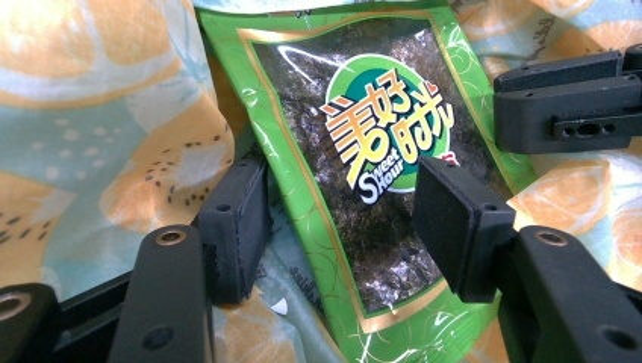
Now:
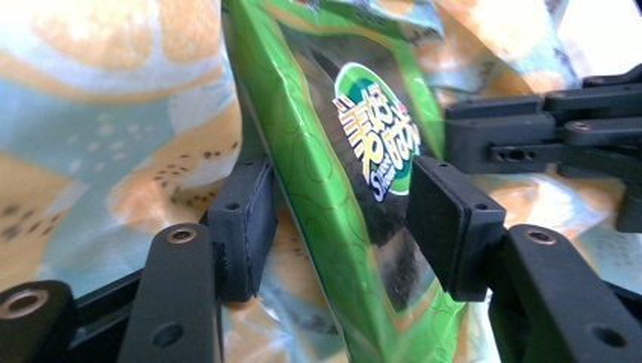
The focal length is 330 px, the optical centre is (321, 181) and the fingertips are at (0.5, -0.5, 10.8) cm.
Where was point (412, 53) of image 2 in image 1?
[455, 19]
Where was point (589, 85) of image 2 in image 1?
out of view
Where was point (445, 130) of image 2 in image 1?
[495, 105]
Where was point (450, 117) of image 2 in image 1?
[500, 88]
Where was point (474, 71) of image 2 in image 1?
[528, 32]
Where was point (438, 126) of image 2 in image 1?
[487, 99]
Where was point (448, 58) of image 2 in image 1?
[495, 20]
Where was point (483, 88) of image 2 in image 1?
[541, 51]
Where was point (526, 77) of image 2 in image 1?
[592, 33]
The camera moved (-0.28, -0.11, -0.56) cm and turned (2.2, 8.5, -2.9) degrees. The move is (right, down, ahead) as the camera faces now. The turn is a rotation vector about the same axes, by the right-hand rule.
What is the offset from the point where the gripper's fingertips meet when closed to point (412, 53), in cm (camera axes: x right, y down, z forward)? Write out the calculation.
Match in image 1: (455, 19)
Lens distortion: small
Corrected for the turn = (455, 19) rotated by (-2.2, -8.5, 2.9) degrees = (406, 47)
Parallax in x = 406 - 412 = -6 px, too small to triangulate
Depth ≈ 15.1 cm
Right of the camera = (x - centre x) * depth / focal length = (412 - 321) * 15.1 / 330 = 4.2 cm
Down from the camera = (y - centre y) * depth / focal length = (53 - 181) * 15.1 / 330 = -5.9 cm
From the fingertips = (right, down, depth) - fingertips = (4.2, -5.9, 15.1) - (0.5, -0.5, 10.8) = (3.7, -5.4, 4.3) cm
Between the fingers? no
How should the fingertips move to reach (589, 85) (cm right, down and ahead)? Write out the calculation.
Match in image 1: out of view, so can't triangulate
Depth ≈ 14.7 cm
Right of the camera ≈ 12.1 cm
Down from the camera ≈ -4.4 cm
From the fingertips = (right, down, depth) - fingertips = (12.1, -4.4, 14.7) - (0.5, -0.5, 10.8) = (11.6, -3.9, 3.9) cm
Between the fingers? no
